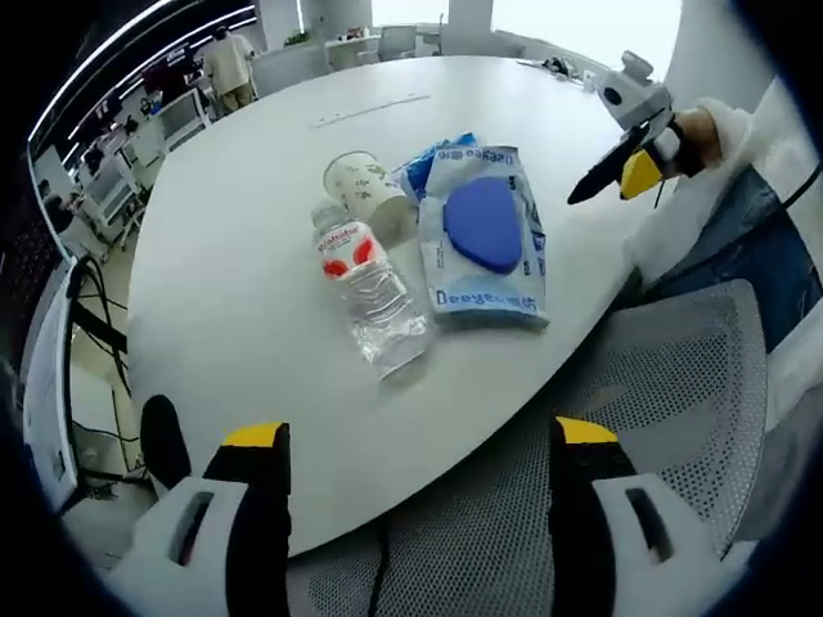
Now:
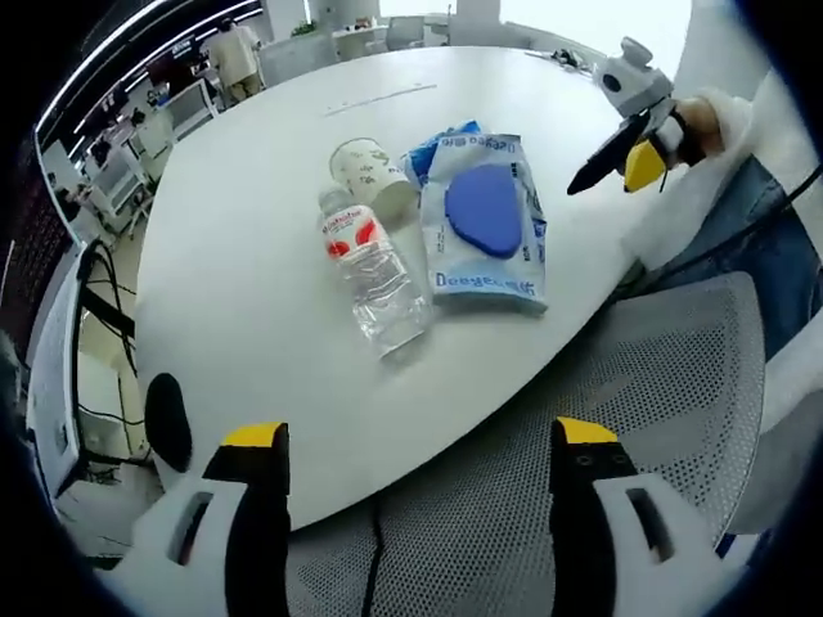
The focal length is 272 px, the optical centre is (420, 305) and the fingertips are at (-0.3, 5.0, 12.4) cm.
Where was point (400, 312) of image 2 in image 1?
[401, 333]
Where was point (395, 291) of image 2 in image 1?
[396, 312]
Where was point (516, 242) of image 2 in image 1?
[516, 256]
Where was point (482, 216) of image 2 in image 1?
[482, 230]
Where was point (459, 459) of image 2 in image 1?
[465, 479]
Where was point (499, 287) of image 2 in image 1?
[500, 304]
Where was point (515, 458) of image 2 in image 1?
[520, 476]
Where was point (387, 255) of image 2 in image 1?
[386, 273]
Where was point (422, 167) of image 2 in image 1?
[419, 181]
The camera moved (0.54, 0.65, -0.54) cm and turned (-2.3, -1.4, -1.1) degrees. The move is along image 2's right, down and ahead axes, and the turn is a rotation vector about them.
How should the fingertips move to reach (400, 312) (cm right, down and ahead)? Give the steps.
Same point in image 1: (401, 333)
Lens distortion: too large to triangulate
Depth ≈ 20.9 cm
Right of the camera = (x - centre x) * depth / focal length = (400 - 420) * 20.9 / 272 = -1.5 cm
Down from the camera = (y - centre y) * depth / focal length = (312 - 305) * 20.9 / 272 = 0.5 cm
Offset = (right, down, depth) - fingertips = (-1.5, 0.5, 20.9) - (-0.3, 5.0, 12.4) = (-1.2, -4.5, 8.5) cm
Between the fingers? no
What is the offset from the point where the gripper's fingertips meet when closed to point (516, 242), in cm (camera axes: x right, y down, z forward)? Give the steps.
Same point in image 1: (516, 256)
Lens distortion: small
Corrected for the turn = (516, 256) rotated by (2.3, 1.4, 1.1) degrees = (525, 246)
Parallax in x = 525 - 516 = 9 px, too small to triangulate
Depth ≈ 24.1 cm
Right of the camera ≈ 9.1 cm
Down from the camera ≈ -6.0 cm
Offset = (right, down, depth) - fingertips = (9.1, -6.0, 24.1) - (-0.3, 5.0, 12.4) = (9.4, -11.0, 11.7) cm
Between the fingers? no
